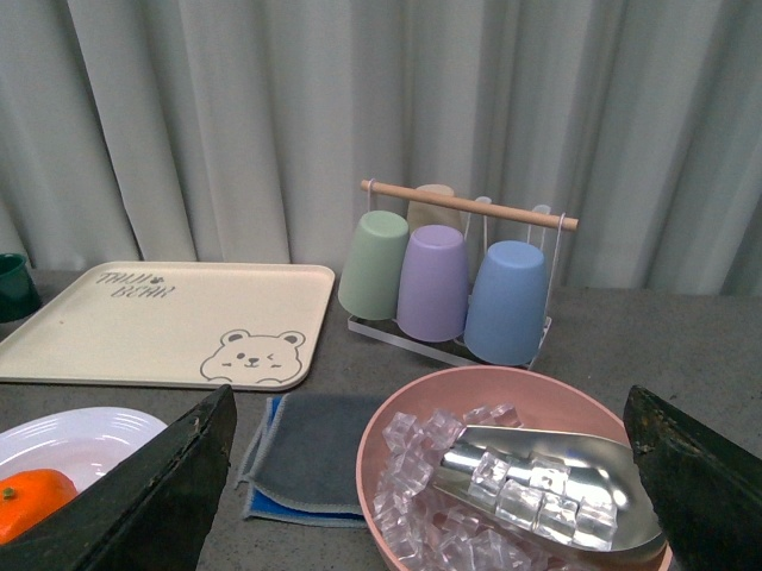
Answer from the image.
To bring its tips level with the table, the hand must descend 284 millimeters.
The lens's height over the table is 354 millimeters.
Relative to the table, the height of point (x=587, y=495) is 91 millimeters.
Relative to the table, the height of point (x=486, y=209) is 171 millimeters.
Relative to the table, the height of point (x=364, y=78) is 289 millimeters.
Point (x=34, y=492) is 57 millimeters above the table.
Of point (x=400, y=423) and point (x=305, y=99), point (x=400, y=423) is lower.
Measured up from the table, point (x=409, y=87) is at 273 millimeters.
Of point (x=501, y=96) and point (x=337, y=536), point (x=337, y=536) is lower.
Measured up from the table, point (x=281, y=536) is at 0 millimeters.
